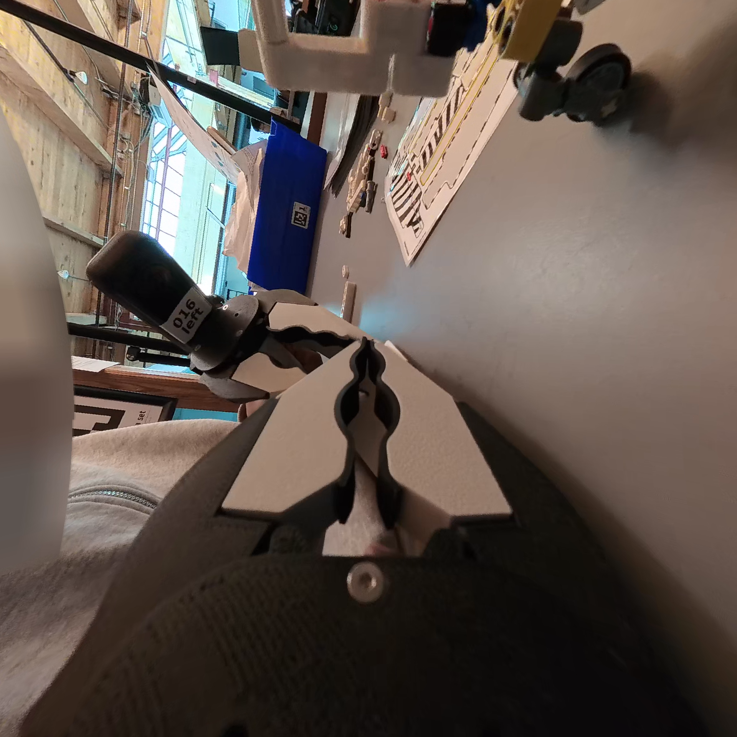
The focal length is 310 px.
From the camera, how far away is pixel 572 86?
0.074 metres

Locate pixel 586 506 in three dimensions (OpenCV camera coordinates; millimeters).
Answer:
(53, 34, 75)

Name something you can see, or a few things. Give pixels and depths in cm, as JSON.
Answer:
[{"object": "blue box", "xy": [287, 207], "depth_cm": 54.6}]

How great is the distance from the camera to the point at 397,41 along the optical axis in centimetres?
7.1

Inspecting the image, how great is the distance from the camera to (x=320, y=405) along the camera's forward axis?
0.092m

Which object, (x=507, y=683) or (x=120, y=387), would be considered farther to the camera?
(x=120, y=387)

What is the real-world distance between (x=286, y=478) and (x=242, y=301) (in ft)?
0.712

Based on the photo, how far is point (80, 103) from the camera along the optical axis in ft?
13.267

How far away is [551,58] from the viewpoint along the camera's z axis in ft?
0.234

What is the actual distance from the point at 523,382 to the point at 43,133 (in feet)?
19.226

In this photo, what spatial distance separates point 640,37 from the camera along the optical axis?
0.079 meters

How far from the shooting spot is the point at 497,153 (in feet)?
0.409

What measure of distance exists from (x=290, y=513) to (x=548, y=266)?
3.91 inches

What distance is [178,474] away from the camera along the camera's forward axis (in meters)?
0.264

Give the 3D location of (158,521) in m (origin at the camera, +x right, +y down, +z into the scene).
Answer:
(-0.042, 0.031, 0.062)

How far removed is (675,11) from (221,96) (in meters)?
1.779

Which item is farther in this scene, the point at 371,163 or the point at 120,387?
the point at 120,387

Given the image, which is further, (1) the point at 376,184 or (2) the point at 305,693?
(1) the point at 376,184
